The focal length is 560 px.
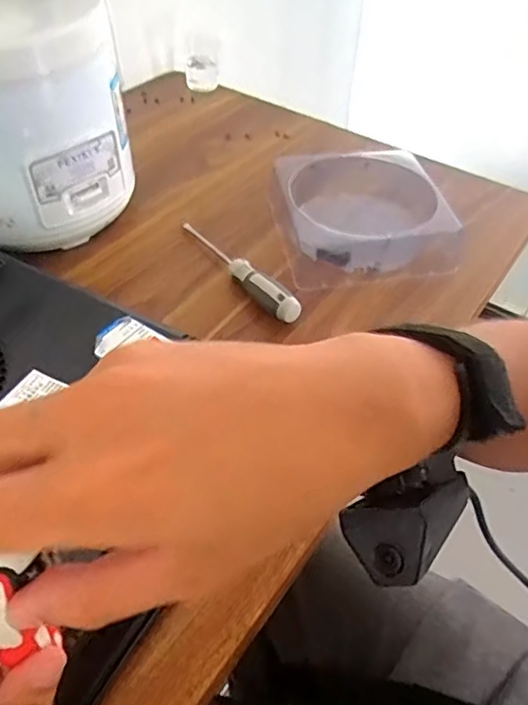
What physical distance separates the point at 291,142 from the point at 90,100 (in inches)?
12.68

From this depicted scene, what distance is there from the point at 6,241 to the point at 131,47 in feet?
1.839

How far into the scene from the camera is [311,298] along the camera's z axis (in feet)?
1.795

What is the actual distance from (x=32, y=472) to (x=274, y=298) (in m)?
0.377

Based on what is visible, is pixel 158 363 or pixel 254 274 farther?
pixel 254 274

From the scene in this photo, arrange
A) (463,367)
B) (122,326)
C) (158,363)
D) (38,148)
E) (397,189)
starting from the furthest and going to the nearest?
(397,189) > (38,148) > (122,326) > (463,367) > (158,363)

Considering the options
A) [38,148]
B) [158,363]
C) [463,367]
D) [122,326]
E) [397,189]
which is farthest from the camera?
[397,189]

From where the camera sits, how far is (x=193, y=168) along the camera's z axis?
0.705 metres

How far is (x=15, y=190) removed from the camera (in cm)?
49.9

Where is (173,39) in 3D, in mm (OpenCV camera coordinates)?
(-145, -502, 895)

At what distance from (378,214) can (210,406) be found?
549 millimetres

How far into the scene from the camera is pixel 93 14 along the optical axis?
1.641 ft

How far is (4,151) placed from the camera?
47.6 cm

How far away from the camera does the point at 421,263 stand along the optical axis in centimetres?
56.9

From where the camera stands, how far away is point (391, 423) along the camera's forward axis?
171mm

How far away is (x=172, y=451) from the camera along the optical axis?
143mm

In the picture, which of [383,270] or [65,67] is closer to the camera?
[65,67]

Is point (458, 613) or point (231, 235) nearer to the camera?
point (458, 613)

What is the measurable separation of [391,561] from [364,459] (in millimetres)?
56

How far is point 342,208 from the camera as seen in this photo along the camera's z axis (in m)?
0.655

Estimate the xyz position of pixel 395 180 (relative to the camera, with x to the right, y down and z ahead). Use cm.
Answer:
(14.9, -19.6, 63.4)

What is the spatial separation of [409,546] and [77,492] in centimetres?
12.3

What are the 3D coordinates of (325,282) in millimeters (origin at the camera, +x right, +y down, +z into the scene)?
(61, -69, 547)
